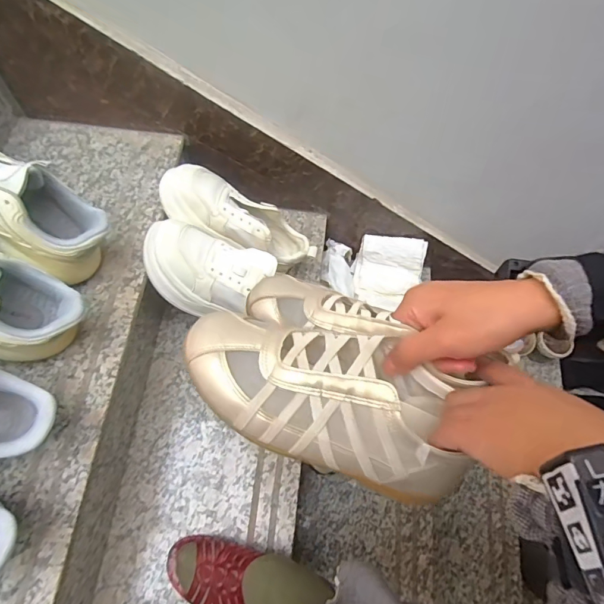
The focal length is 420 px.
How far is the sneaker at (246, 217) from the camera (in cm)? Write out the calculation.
Opposite edges: (160, 183), (317, 249)
Actual size across the view ≈ 26.9 cm
Size in pixels = √((317 - 160)² + (249 - 183)²) = 170 px
Distance = focal length × actual size / size in pixels = 420 × 26.9 / 170 = 66.5 cm
